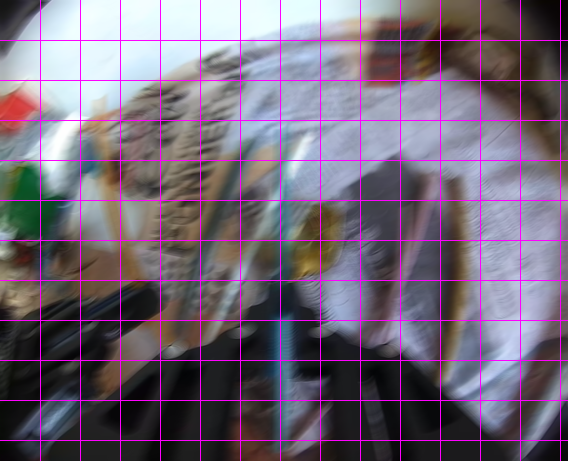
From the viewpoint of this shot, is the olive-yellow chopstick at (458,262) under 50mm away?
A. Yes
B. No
B. No

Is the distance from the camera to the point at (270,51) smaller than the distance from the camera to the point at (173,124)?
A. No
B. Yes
B. Yes

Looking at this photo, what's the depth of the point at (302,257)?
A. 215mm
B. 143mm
B. 143mm

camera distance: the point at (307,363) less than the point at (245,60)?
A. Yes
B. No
A. Yes

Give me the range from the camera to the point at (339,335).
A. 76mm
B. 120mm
A. 76mm

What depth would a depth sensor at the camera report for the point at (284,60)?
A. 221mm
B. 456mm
A. 221mm

